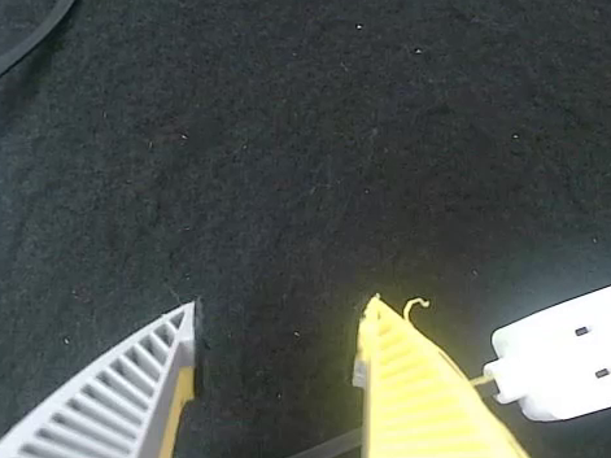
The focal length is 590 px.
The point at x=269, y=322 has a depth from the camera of 170 mm.
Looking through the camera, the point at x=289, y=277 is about 176 mm away.
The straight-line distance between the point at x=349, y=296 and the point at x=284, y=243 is 25 mm.
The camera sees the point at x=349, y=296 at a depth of 177 mm.
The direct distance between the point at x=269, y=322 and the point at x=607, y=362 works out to 91 mm.
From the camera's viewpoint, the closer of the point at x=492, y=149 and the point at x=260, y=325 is the point at x=260, y=325.
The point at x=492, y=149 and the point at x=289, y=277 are 85 mm apart.
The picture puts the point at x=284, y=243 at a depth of 180 mm.
